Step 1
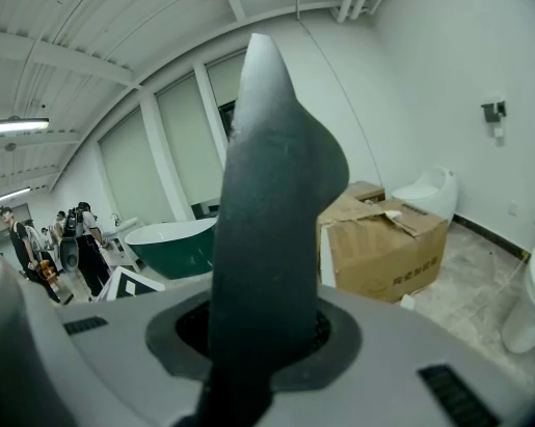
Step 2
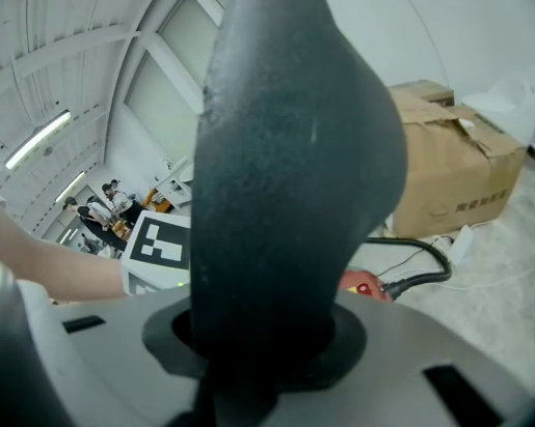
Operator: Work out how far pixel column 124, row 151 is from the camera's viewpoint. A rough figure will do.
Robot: 10 ft.
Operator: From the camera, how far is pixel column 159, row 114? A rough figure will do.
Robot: 7 ft.
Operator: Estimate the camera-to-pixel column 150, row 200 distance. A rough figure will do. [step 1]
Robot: 7 ft.
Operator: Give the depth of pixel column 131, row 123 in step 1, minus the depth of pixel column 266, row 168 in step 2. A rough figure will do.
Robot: 6 ft.
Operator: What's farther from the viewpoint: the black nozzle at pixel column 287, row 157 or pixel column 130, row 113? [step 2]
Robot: Pixel column 130, row 113.
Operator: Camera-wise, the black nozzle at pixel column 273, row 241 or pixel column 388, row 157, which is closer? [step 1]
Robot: The black nozzle at pixel column 273, row 241.
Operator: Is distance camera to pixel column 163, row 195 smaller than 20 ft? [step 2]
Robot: Yes.
